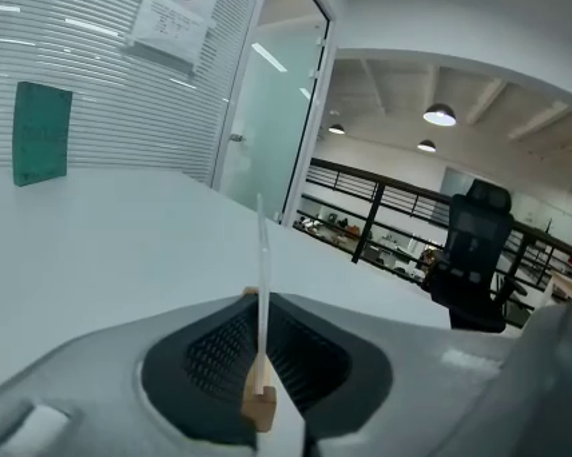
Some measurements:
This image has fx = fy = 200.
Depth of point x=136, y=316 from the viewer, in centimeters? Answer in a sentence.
Point x=136, y=316 is at a depth of 17.2 centimeters.
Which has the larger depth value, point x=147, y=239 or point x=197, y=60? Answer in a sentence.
Of point x=147, y=239 and point x=197, y=60, the one farther from the camera is point x=197, y=60.
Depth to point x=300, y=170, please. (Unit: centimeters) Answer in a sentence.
The estimated depth of point x=300, y=170 from the camera is 186.0 centimeters.
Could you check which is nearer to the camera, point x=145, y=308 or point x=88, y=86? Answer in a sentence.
For point x=145, y=308 versus point x=88, y=86, closer to the camera is point x=145, y=308.
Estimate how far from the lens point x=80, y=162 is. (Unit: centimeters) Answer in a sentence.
Point x=80, y=162 is at a depth of 49.3 centimeters.
